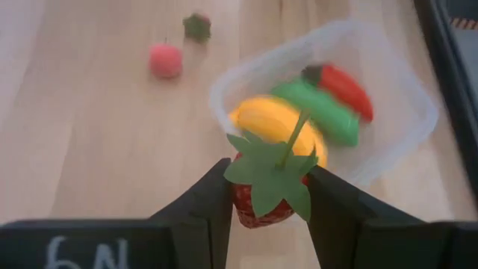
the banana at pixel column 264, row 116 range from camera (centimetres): 19.9
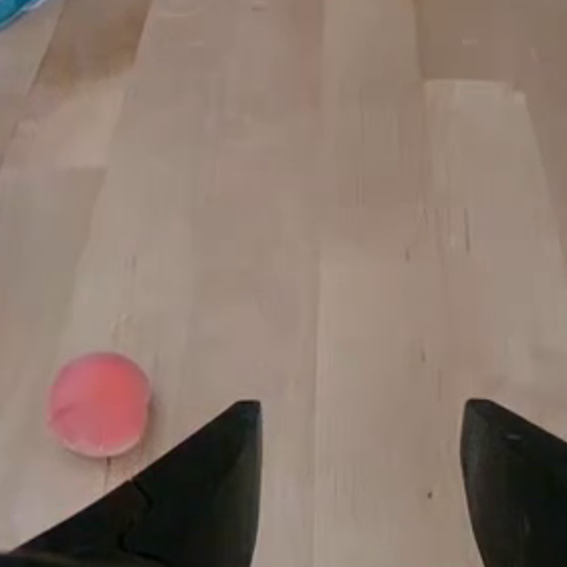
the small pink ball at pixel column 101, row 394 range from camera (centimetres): 20.0
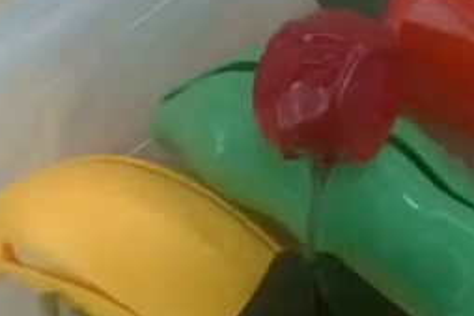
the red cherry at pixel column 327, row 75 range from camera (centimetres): 9.1
